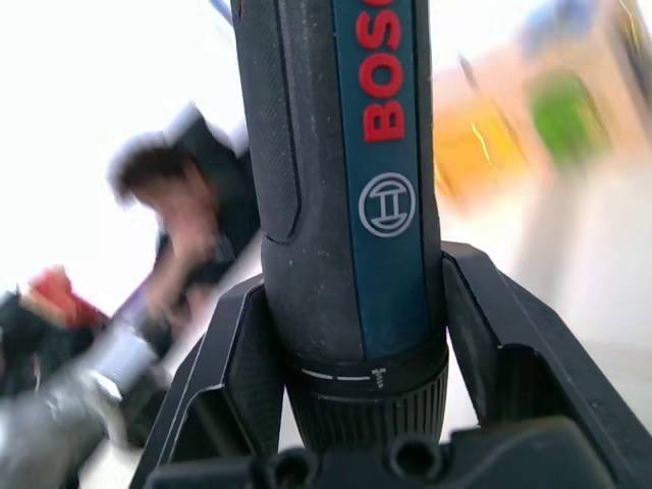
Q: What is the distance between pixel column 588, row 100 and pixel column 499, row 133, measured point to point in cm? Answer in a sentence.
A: distance from pixel column 588, row 100 to pixel column 499, row 133 is roughly 7.2 cm
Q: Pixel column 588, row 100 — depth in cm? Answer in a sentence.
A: Relative to the camera, pixel column 588, row 100 sits at a depth of 32.2 cm.
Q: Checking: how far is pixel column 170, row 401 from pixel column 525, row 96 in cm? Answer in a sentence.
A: Measured point to point, pixel column 170, row 401 and pixel column 525, row 96 are 38.2 cm apart.
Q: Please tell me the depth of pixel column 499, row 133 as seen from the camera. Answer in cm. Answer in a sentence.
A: In camera coordinates, pixel column 499, row 133 has a depth of 36.9 cm.
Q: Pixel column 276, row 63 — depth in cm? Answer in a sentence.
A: The picture puts pixel column 276, row 63 at a depth of 6.3 cm.
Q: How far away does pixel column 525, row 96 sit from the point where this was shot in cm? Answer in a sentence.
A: The distance from the camera to pixel column 525, row 96 is 34.9 cm.
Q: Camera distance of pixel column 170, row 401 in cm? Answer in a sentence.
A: The distance from the camera to pixel column 170, row 401 is 6.2 cm.
